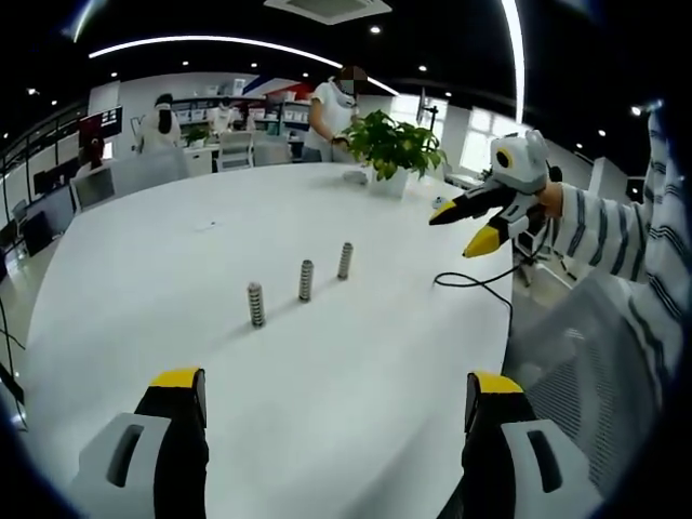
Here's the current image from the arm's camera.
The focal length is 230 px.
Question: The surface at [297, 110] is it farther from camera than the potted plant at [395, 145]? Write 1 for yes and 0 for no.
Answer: 1

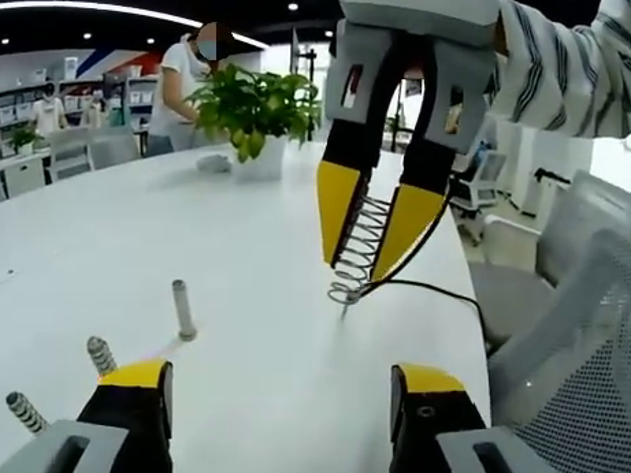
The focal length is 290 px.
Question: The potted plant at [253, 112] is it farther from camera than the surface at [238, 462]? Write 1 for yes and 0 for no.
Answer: 1

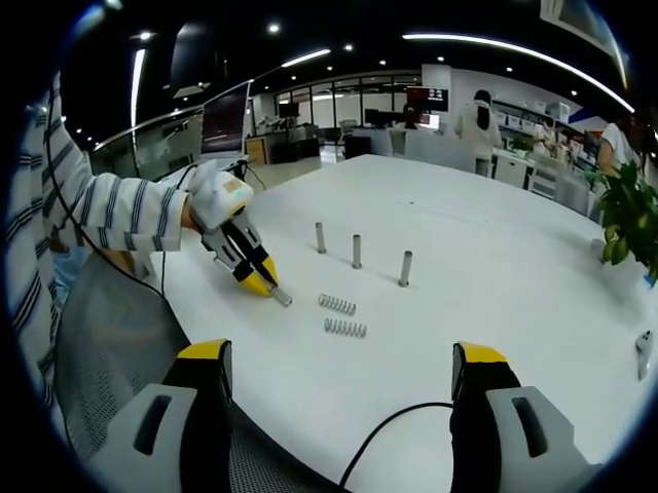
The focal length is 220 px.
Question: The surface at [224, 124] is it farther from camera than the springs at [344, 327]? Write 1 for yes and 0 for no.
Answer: 1

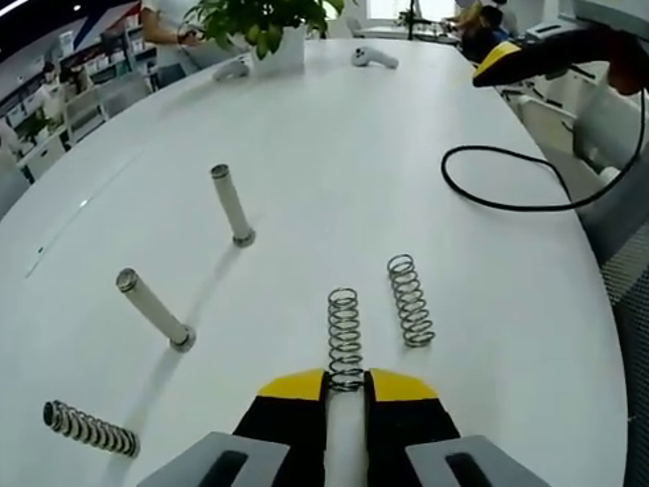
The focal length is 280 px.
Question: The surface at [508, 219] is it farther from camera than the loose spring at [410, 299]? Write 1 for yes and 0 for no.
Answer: 1

